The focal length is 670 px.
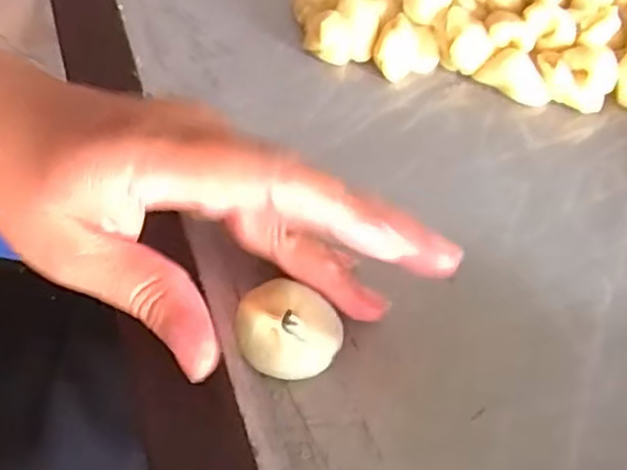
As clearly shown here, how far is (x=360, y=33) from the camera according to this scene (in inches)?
13.14

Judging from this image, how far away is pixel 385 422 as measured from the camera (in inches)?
9.87

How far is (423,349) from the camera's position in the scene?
26.4 cm

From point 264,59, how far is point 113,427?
0.218 m

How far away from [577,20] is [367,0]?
10.0cm

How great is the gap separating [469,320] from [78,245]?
0.151 meters

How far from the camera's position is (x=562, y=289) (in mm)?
277

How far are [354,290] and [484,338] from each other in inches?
2.22

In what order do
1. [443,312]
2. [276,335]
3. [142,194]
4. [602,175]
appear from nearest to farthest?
1. [142,194]
2. [276,335]
3. [443,312]
4. [602,175]

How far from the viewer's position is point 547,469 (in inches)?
9.59

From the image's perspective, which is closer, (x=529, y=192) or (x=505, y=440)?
(x=505, y=440)

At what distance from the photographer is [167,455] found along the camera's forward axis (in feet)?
0.794

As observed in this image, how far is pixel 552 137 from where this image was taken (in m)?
0.315

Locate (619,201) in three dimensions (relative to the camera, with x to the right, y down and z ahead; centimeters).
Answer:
(13.5, -1.5, 29.8)

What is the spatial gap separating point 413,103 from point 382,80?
21 millimetres

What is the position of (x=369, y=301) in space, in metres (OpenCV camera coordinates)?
(0.021, 0.025, 0.257)

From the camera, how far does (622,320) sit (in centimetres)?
27.0

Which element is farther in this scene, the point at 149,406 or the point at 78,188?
the point at 149,406

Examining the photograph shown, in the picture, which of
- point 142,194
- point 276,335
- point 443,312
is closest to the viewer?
point 142,194

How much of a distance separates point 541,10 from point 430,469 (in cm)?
21.2

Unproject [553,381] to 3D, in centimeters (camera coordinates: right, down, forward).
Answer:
(9.1, 5.5, 25.8)

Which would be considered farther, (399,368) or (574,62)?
(574,62)

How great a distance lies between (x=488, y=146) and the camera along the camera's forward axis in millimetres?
311
